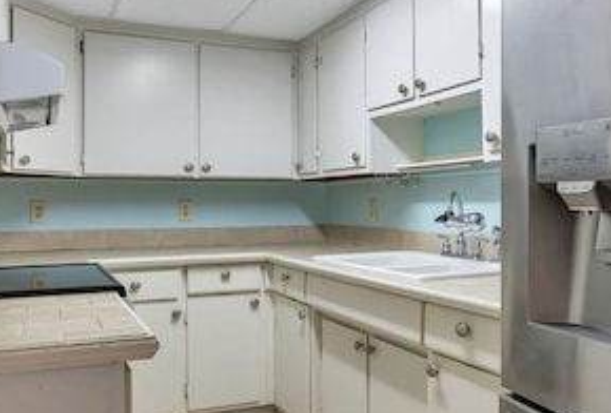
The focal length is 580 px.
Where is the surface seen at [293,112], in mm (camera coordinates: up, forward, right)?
(537, 3421, -73)

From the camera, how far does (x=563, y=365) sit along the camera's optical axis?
0.99m

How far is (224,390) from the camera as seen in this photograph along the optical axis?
2.82m

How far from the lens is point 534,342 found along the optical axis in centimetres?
106

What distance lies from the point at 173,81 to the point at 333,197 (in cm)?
120

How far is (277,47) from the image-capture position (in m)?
3.41

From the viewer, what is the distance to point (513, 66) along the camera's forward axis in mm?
1133

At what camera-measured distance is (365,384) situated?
2142 mm

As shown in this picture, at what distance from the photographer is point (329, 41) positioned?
3072 mm

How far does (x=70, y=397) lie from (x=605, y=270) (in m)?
0.95

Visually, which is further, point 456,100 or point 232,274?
point 232,274

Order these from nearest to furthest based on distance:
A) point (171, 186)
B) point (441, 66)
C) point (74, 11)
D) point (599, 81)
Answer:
point (599, 81) < point (441, 66) < point (74, 11) < point (171, 186)

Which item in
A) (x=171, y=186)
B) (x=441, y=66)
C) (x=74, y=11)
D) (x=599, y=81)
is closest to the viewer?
(x=599, y=81)

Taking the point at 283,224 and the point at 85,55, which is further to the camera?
the point at 283,224

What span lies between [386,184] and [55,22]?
1833mm

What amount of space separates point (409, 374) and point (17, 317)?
119 cm

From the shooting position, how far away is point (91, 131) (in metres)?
2.95

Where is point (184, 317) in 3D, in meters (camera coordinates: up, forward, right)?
(-0.54, 2.75, -0.59)

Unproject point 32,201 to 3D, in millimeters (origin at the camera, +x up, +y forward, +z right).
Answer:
(22, 3045, -1450)

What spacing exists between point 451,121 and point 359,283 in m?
0.95

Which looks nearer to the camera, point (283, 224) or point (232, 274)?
point (232, 274)

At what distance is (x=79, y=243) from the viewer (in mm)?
3125

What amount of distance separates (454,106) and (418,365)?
3.76 feet
